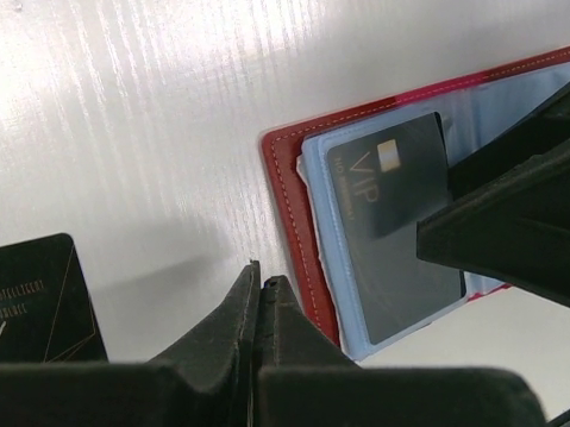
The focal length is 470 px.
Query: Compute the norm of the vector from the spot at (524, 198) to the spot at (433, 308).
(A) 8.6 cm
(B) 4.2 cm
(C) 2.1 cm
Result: A
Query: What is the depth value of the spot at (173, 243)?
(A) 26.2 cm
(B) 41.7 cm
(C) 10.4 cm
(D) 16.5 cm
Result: D
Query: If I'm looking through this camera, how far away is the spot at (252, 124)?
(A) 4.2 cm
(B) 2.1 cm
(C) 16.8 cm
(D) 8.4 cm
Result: C
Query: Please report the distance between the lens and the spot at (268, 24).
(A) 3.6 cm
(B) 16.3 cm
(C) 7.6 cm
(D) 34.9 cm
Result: B
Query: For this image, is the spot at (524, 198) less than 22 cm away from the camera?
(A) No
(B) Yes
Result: B
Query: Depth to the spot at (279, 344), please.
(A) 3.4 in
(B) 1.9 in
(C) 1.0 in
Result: A
